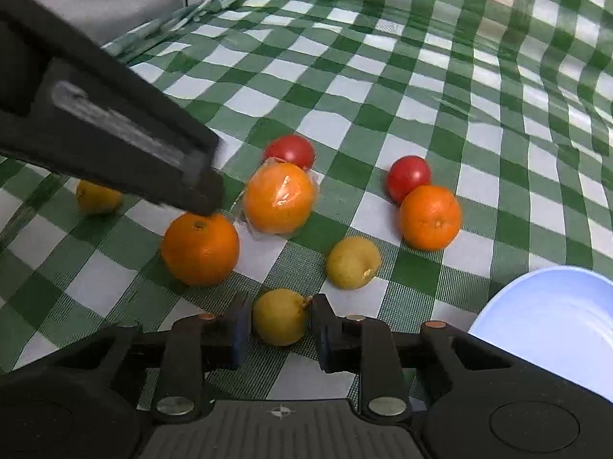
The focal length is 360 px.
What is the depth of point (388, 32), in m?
0.373
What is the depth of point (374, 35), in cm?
36.5
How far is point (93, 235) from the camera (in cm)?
19.3
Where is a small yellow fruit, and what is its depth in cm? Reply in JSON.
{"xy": [353, 262], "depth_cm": 17.4}
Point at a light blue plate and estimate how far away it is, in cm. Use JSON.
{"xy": [564, 319], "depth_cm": 16.0}
